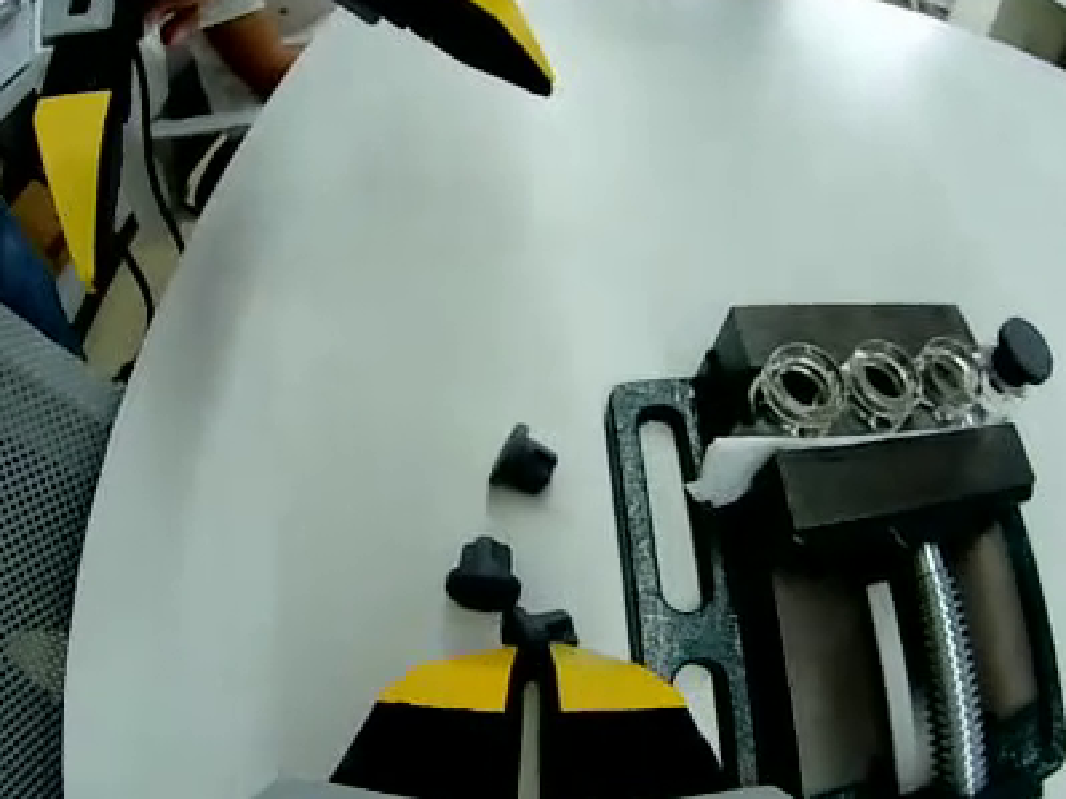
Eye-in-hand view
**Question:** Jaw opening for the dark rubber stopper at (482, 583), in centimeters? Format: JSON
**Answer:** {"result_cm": 1.6}

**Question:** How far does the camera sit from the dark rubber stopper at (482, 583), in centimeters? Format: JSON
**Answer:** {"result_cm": 13.0}

